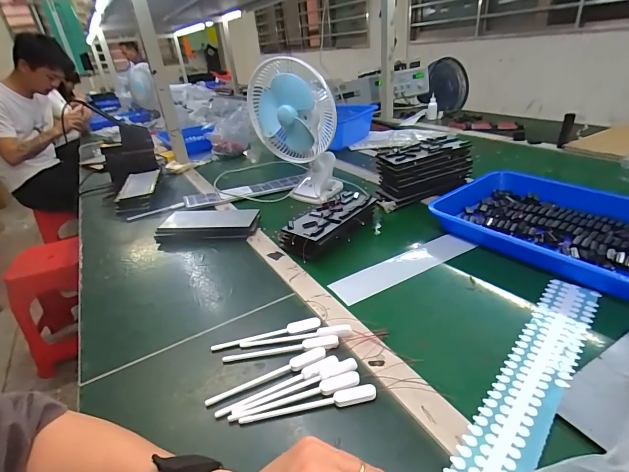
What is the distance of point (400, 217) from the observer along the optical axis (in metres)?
0.763

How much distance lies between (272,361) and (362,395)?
0.122m

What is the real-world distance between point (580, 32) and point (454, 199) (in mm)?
1782

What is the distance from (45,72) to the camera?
1.551 metres

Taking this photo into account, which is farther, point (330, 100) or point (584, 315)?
point (330, 100)

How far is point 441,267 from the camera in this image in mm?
578

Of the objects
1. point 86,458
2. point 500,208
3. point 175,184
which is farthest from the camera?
point 175,184

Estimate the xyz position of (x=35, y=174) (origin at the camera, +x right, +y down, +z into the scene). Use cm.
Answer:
(-134.7, -29.9, 171.3)

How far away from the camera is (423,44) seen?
2516 millimetres

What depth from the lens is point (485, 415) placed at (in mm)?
354

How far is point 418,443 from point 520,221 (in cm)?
47.2

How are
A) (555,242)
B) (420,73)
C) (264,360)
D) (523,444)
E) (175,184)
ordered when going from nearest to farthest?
(523,444) < (264,360) < (555,242) < (175,184) < (420,73)

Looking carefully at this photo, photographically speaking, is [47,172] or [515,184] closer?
[515,184]

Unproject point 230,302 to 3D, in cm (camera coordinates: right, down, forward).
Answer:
(-12.7, 10.1, 53.4)

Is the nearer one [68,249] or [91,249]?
[91,249]

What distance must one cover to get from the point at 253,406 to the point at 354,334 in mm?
149

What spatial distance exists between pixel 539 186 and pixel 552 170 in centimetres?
30.8

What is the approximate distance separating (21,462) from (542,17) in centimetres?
254.5

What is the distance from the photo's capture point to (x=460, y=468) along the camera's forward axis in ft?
1.028

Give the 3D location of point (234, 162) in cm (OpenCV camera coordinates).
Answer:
(-27.8, -25.4, 123.0)

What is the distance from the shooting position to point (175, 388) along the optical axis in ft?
1.435

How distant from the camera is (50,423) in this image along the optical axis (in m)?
0.305

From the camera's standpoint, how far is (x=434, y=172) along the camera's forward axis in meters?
0.777
